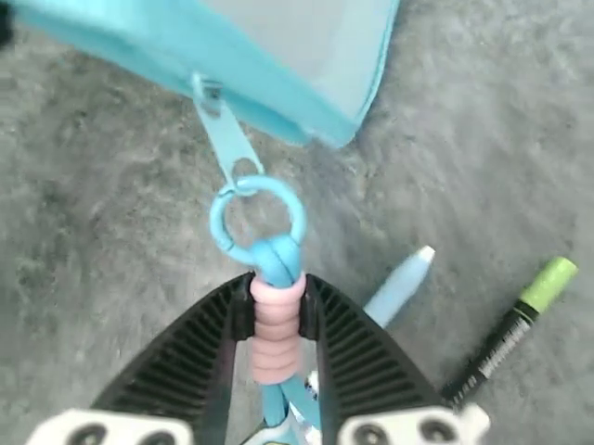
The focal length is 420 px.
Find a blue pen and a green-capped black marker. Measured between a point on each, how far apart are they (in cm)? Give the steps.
Blue pen: at (399, 278), depth ≈ 17.1 cm
Green-capped black marker: at (510, 335), depth ≈ 17.6 cm
Offset in the image plane ≈ 5.4 cm
Depth offset = 17.6 − 17.1 = 0.5 cm
Total distance = √(offset in the image plane² + depth offset²) = √(5.4² + 0.5²) = 5.4 cm
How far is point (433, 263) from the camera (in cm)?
17.8
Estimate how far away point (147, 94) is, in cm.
16.2
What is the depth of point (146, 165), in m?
0.16
